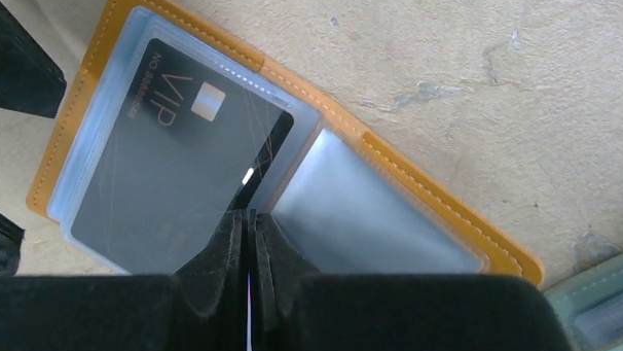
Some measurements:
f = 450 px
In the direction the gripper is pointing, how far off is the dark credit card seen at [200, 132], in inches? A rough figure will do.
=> Estimated 1 in.
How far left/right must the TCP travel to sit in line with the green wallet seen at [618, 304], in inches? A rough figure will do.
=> About 4 in right, I think.
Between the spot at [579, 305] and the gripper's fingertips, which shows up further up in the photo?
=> In the photo, the gripper's fingertips appear further up.
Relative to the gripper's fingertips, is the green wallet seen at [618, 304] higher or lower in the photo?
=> The green wallet seen at [618, 304] is lower in the photo.
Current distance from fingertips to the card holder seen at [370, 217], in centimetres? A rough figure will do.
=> My estimate: 4 cm.
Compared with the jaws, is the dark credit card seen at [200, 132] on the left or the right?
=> Pretty sure it's left.
